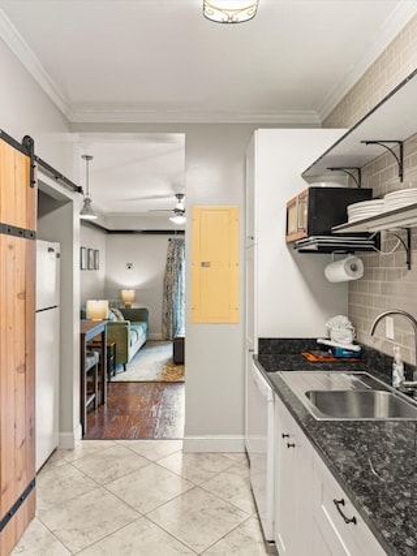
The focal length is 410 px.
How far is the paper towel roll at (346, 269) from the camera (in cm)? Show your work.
Edges: (324, 277), (363, 264)
Physical size ≈ 23.4 cm
Size in the image = √((363 − 324)² + (277 − 264)²) = 41 px
Depth = focal length × physical size / size in the image = 410 × 23.4 / 41 = 234.0 cm
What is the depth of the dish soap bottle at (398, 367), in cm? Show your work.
Edges: (399, 346), (399, 389)
Physical size ≈ 19.0 cm
Size in the image = 389 − 346 = 43 px
Depth = focal length × physical size / size in the image = 410 × 19.0 / 43 = 181.2 cm
